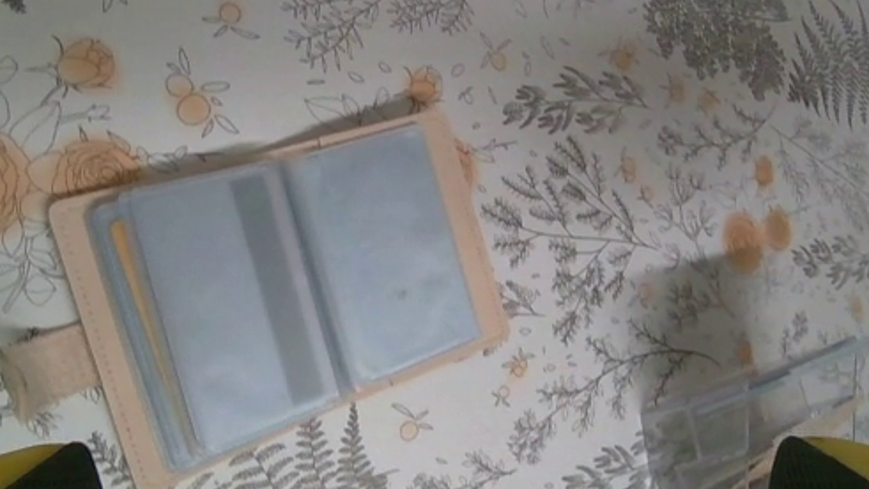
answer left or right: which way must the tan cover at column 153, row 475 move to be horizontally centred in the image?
Right.
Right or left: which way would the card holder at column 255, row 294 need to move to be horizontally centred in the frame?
Right.
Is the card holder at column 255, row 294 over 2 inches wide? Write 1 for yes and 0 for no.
1
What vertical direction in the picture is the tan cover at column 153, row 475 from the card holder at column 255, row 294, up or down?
Down.
